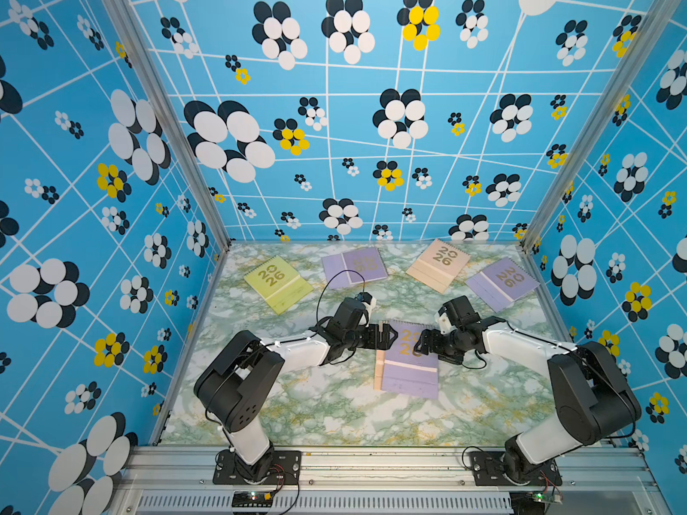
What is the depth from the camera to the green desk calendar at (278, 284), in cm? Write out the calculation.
Edge pixels: (263, 298), (292, 269)
Actual size ≈ 14.3 cm
Size in the image = √((292 − 263)² + (298 − 269)²) = 41 px
Focal length ≈ 320 px
Distance from the camera = focal length × actual size / size in the image = 320 × 14.3 / 41 = 111.6 cm
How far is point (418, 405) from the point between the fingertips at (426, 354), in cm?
14.3
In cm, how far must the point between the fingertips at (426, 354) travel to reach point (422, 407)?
14.4
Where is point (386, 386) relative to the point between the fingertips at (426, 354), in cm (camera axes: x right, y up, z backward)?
-12.0, -7.5, 5.0
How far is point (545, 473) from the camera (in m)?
0.741
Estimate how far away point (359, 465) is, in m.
0.768
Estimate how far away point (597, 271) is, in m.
0.912
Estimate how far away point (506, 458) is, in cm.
67.7
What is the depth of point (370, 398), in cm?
86.2
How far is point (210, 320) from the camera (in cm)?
102.2
